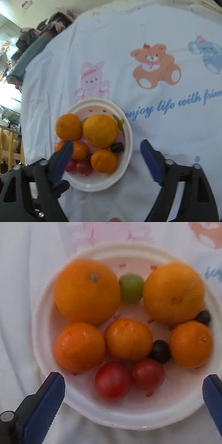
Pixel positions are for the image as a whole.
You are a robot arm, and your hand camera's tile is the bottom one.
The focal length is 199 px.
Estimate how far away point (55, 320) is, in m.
0.177
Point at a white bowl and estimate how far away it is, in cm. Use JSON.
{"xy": [220, 338], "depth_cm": 19.6}
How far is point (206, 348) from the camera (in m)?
0.174
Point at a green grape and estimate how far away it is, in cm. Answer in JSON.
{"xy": [131, 286], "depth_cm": 19.6}
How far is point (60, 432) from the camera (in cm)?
14.4
